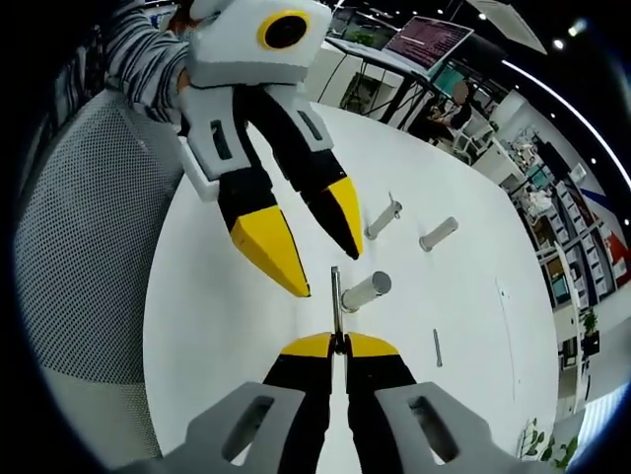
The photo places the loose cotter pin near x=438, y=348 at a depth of 21.6 centimeters.
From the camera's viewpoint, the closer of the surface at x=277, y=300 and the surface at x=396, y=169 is the surface at x=277, y=300.
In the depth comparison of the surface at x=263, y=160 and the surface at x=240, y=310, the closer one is the surface at x=240, y=310.
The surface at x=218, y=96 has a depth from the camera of 8.1 centimeters.
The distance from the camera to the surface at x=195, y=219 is 19.6 centimeters.
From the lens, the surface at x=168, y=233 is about 17.6 centimeters away.
